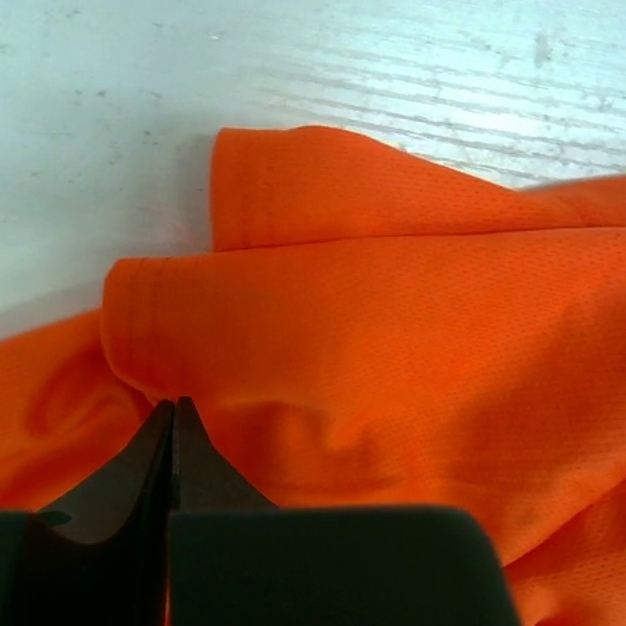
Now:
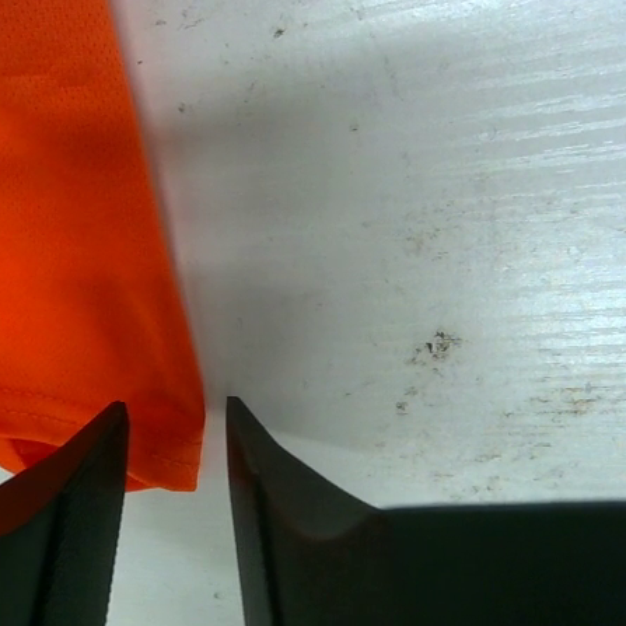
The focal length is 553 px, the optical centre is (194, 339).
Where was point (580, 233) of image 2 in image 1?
out of view
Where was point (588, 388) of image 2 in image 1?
out of view
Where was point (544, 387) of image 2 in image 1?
out of view
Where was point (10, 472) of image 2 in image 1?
on the gripper
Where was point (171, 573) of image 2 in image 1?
out of view
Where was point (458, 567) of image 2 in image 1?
on the gripper
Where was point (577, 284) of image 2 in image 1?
out of view
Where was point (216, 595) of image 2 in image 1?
out of view
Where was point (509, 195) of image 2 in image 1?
out of view
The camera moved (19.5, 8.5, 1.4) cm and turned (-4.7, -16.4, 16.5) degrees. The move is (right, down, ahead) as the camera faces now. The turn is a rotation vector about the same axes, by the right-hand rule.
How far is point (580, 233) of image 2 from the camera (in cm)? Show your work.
In image 1: out of view, so can't triangulate
Estimated depth ≈ 10.6 cm
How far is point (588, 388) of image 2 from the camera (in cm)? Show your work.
In image 1: out of view, so can't triangulate
Estimated depth ≈ 11.9 cm
